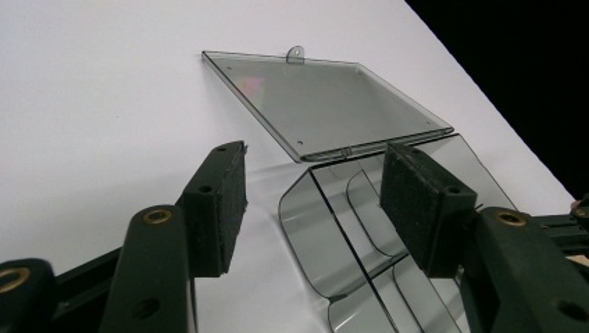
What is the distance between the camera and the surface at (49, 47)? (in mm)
164 millimetres
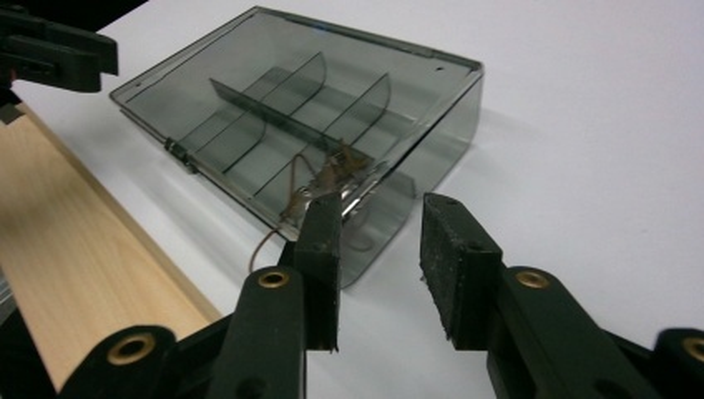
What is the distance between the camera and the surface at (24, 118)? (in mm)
393 millimetres
